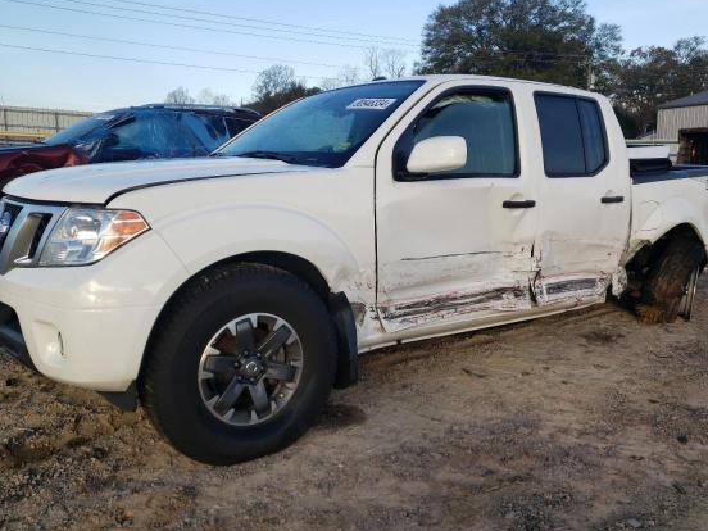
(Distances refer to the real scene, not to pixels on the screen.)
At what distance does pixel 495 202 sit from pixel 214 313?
69.1 inches

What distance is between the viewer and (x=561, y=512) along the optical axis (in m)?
2.36

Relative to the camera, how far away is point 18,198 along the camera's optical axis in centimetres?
279

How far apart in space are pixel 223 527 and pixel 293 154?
1.88m

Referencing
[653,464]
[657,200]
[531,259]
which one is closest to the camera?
[653,464]

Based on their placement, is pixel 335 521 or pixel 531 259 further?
pixel 531 259

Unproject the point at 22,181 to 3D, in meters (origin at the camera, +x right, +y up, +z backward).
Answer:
(-1.55, 0.39, -2.91)

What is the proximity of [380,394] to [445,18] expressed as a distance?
194ft

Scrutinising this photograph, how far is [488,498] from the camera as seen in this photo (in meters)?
2.46

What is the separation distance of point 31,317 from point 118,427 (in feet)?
2.74

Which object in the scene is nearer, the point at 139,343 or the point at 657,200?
the point at 139,343

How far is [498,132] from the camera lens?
12.0 ft

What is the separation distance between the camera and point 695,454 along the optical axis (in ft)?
9.33

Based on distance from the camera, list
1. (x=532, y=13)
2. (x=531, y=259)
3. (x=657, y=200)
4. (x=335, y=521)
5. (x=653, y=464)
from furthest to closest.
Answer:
(x=532, y=13), (x=657, y=200), (x=531, y=259), (x=653, y=464), (x=335, y=521)

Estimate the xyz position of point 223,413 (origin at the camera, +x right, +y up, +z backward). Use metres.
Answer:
(-0.54, -0.61, -2.58)

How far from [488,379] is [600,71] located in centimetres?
6028

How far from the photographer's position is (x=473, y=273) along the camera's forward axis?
11.3 feet

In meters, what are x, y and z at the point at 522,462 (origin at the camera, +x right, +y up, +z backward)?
(0.74, -0.87, -2.74)

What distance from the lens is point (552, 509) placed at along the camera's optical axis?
2.38 m

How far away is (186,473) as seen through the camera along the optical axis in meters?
2.62

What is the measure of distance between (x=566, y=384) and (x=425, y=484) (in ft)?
5.04

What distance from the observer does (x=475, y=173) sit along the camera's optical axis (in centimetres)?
344

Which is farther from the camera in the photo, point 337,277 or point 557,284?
point 557,284
